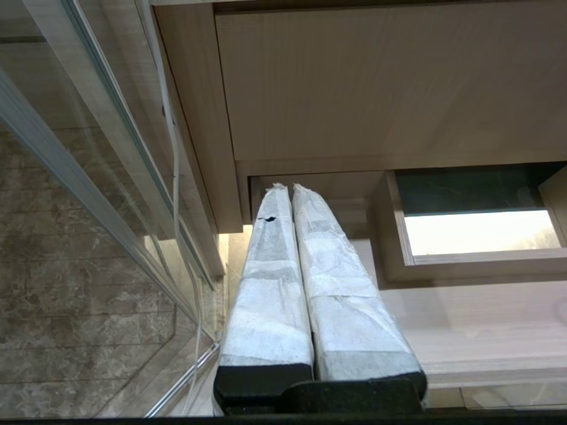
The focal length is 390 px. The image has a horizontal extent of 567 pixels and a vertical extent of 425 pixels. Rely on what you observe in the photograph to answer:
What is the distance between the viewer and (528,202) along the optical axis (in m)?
0.877

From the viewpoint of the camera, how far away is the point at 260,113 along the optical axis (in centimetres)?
51.2

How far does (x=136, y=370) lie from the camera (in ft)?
2.721

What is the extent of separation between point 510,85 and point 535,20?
0.325 feet

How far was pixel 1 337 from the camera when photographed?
0.824m

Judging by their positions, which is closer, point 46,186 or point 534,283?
point 534,283

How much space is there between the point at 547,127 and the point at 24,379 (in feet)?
3.606

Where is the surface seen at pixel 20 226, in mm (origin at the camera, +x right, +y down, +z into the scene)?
(-684, 36, 946)

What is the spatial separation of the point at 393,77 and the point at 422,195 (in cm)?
44.6

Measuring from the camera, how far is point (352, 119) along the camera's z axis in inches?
21.34

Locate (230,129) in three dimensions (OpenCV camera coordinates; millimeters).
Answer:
(-77, -116, 536)

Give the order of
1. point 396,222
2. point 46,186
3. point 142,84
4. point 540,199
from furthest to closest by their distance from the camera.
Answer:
point 46,186
point 540,199
point 396,222
point 142,84

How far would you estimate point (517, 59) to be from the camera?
0.476 meters

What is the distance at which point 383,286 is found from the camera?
0.729 m

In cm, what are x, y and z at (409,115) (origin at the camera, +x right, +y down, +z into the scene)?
(17.3, -13.4, 54.8)

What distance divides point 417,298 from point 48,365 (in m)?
0.800

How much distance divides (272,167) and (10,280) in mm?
725

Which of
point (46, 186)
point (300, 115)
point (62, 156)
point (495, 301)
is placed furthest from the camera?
point (46, 186)

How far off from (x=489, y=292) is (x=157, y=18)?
29.57 inches

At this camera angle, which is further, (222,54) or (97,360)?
(97,360)

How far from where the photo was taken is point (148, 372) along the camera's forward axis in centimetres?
83.1

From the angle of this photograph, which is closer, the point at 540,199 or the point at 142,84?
the point at 142,84

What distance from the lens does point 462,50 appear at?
454 mm
